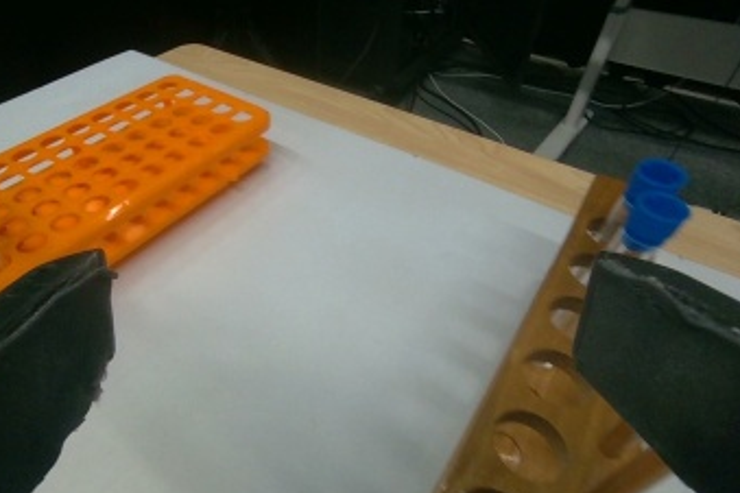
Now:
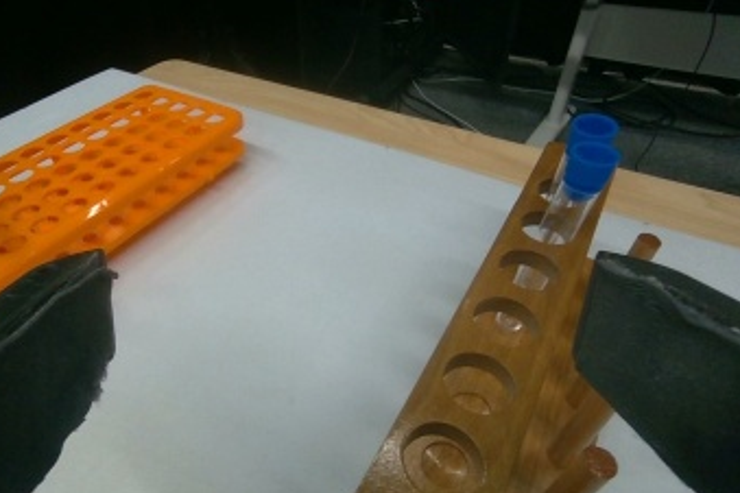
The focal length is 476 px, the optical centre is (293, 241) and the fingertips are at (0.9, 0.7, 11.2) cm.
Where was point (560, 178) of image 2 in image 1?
[617, 223]
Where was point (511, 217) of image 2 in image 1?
[560, 257]
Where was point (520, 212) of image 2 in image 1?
[569, 253]
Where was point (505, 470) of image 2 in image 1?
out of view
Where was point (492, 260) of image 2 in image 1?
[540, 305]
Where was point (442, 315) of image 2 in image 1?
[470, 341]
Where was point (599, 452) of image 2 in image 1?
out of view
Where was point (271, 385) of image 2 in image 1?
[294, 399]
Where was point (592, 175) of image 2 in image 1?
[658, 230]
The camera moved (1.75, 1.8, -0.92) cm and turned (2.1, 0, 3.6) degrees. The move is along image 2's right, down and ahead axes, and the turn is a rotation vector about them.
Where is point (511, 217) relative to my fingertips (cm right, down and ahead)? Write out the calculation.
Same point in image 1: (560, 257)
Lens distortion: small
With the camera's turn undone = (560, 257) rotated by (-2.1, 0, -3.6) degrees = (561, 258)
Shift in x = 561 - 511 = 50 px
Pixels from centre = 561 - 293 = 268 px
Depth = (focal length * move right - pixels from centre * move ahead) / shift = (476 * 1.75 - 268 * (-0.92)) / 50 = (833 - (-246.56)) / 50 = 1079.56 / 50 = 21.6 cm
Right of the camera = (x - centre x) * depth / focal length = (511 - 293) * 21.6 / 476 = 9.9 cm
Down from the camera = (y - centre y) * depth / focal length = (217 - 241) * 21.6 / 476 = -1.1 cm
From the fingertips = (right, down, depth) - fingertips = (9.9, -1.1, 21.6) - (0.9, 0.7, 11.2) = (9.0, -1.8, 10.4) cm
Would the fingertips close on that exact spot? no
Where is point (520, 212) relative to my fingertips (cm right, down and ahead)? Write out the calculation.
Same point in image 1: (569, 253)
Lens distortion: small
With the camera's turn undone = (569, 253) rotated by (-2.1, 0, -3.6) degrees = (570, 253)
Shift in x = 570 - 520 = 50 px
Pixels from centre = 570 - 293 = 277 px
Depth = (focal length * move right - pixels from centre * move ahead) / shift = (476 * 1.75 - 277 * (-0.92)) / 50 = (833 - (-254.84)) / 50 = 1087.84 / 50 = 21.8 cm
Right of the camera = (x - centre x) * depth / focal length = (520 - 293) * 21.8 / 476 = 10.4 cm
Down from the camera = (y - centre y) * depth / focal length = (212 - 241) * 21.8 / 476 = -1.3 cm
From the fingertips = (right, down, depth) - fingertips = (10.4, -1.3, 21.8) - (0.9, 0.7, 11.2) = (9.5, -2.0, 10.6) cm
Would the fingertips close on that exact spot? no
